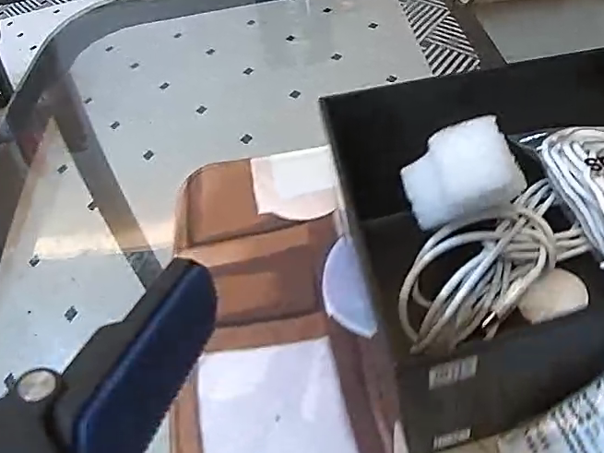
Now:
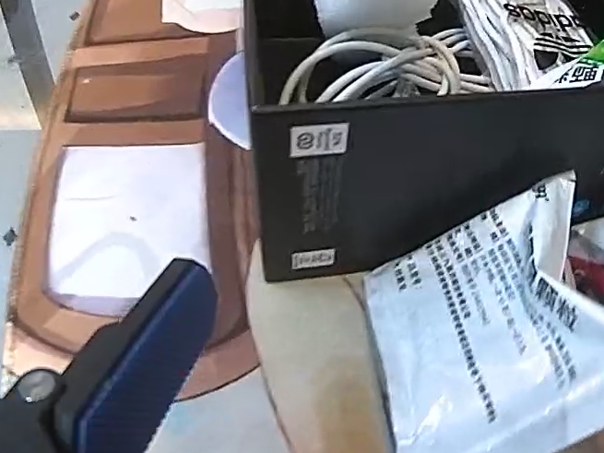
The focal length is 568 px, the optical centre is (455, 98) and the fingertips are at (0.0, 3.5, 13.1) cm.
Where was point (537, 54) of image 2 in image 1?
out of view
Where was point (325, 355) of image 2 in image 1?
out of view
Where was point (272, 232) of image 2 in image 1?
[411, 417]
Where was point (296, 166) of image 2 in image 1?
[435, 392]
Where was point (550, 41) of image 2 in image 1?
out of view
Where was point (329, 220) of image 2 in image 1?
[465, 411]
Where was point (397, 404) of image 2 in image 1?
out of view
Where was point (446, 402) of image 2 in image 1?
out of view
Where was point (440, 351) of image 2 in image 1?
out of view
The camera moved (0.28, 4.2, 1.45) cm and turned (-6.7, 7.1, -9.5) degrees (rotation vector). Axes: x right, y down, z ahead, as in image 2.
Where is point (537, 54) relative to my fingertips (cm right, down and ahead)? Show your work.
In image 1: out of view, so can't triangulate
Depth ≈ 21.0 cm
Right of the camera = (x - centre x) · depth / focal length = (537 - 455) · 21.0 / 568 = 3.0 cm
Down from the camera = (y - centre y) · depth / focal length = (54 - 98) · 21.0 / 568 = -1.6 cm
From the fingertips = (right, down, depth) - fingertips = (3.0, -1.6, 21.0) - (0.0, 3.5, 13.1) = (3.0, -5.1, 7.9) cm
Is that point where the fingertips would close? no
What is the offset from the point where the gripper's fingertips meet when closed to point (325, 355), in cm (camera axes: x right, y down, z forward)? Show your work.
In image 1: out of view, so can't triangulate
Depth ≈ 14.7 cm
Right of the camera ≈ -3.7 cm
Down from the camera ≈ 7.3 cm
From the fingertips = (right, down, depth) - fingertips = (-3.7, 7.3, 14.7) - (0.0, 3.5, 13.1) = (-3.7, 3.8, 1.6) cm
Is that point where the fingertips would close? no
